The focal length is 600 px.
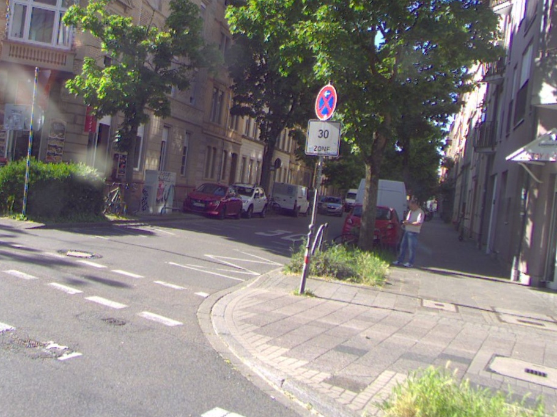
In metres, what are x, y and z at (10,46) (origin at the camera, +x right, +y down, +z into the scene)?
(-9.45, -5.53, 19.84)

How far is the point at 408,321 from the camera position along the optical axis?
8466 mm

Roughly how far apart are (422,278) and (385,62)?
492 cm

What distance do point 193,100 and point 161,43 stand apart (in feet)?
54.0

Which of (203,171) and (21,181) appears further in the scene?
(203,171)

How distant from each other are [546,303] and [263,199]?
792 inches

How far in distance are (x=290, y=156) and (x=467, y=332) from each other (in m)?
51.5

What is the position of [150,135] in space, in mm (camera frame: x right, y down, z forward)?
(-6226, -3388, 28616)

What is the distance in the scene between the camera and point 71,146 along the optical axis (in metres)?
21.9

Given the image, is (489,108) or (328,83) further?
(489,108)

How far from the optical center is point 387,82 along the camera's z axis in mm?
14659

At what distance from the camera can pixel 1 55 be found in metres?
20.0

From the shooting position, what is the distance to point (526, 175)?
18.0 meters

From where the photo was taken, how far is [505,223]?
65.9ft

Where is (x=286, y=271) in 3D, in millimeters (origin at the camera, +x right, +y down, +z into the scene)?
(97, 1121, 11459)

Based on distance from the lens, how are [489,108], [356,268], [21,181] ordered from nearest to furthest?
[356,268] < [21,181] < [489,108]

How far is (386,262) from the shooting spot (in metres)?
15.5

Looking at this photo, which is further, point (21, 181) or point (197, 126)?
point (197, 126)

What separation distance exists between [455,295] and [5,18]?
17656mm

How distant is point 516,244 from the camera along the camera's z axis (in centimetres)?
1807

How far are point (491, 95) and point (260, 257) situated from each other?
22.7 metres

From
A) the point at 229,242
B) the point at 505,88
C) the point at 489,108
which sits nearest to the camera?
the point at 229,242

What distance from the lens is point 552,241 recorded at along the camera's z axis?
15.1 m
